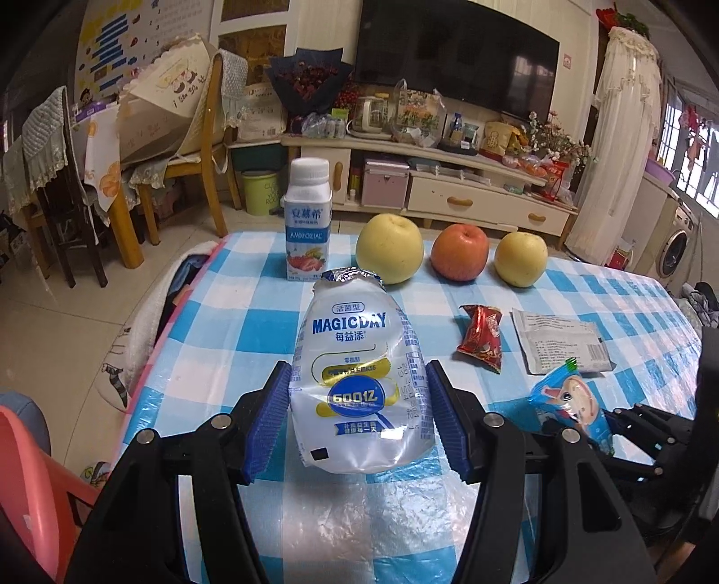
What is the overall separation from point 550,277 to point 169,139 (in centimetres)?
144.8

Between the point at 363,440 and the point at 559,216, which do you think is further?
the point at 559,216

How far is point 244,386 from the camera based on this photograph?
211 millimetres

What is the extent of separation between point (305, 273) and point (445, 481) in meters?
0.256

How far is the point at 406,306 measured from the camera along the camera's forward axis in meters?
0.312

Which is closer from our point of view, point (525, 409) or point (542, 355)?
point (525, 409)

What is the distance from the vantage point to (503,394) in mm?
229

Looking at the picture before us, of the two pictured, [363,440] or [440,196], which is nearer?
[363,440]

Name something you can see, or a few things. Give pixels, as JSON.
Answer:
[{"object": "squashy clear plastic bottle", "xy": [359, 386]}]

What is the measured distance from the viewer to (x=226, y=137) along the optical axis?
1.158 metres

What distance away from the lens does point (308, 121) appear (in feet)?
3.517

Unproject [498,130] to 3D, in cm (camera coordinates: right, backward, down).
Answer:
(79.8, -124.7, -97.2)

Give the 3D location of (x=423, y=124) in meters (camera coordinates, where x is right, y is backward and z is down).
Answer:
(0.301, -1.133, -0.843)

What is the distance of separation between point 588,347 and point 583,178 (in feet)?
5.910

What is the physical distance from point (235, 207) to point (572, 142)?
7.179 feet

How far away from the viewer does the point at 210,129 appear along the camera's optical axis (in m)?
0.883

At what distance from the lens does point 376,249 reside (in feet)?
0.963

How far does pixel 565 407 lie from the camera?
0.482ft
